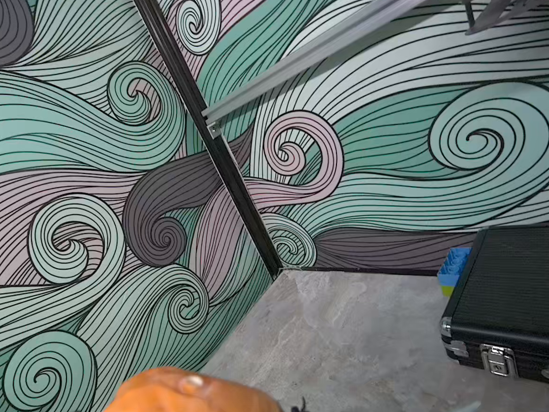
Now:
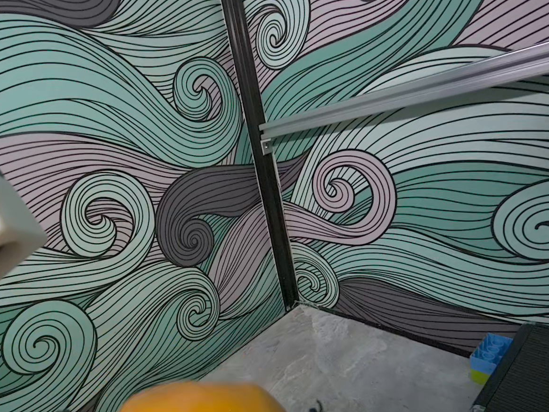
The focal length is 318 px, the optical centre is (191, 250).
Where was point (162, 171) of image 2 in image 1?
[118, 181]
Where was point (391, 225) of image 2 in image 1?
[344, 173]
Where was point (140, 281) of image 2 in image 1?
[123, 291]
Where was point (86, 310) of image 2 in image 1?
[77, 333]
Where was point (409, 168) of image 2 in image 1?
[344, 115]
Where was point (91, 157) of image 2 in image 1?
[44, 187]
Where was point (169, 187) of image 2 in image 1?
[129, 195]
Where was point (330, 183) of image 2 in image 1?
[280, 148]
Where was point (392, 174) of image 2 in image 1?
[332, 125]
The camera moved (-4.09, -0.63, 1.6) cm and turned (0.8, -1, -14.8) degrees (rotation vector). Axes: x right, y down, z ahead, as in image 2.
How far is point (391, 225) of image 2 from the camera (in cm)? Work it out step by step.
In image 1: (344, 173)
Lens distortion: small, but non-square pixels can throw off triangulation
Depth ≈ 55.8 cm
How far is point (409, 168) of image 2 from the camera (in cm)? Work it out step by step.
In image 1: (344, 115)
Lens distortion: small, but non-square pixels can throw off triangulation
Depth ≈ 50.7 cm
